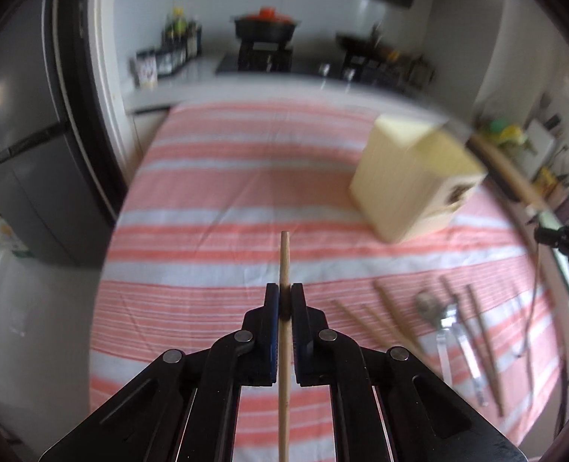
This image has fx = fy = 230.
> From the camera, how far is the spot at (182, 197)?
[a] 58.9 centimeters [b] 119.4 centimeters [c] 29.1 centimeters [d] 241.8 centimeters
[c] 29.1 centimeters
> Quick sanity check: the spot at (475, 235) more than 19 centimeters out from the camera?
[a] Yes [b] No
[a] Yes
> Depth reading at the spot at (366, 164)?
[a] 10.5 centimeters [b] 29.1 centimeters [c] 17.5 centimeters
[b] 29.1 centimeters
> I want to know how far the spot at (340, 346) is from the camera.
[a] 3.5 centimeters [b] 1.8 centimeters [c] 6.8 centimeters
[c] 6.8 centimeters
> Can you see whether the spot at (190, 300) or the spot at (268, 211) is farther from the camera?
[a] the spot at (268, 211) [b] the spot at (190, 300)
[a] the spot at (268, 211)
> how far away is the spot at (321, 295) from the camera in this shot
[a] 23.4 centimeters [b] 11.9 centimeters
[a] 23.4 centimeters
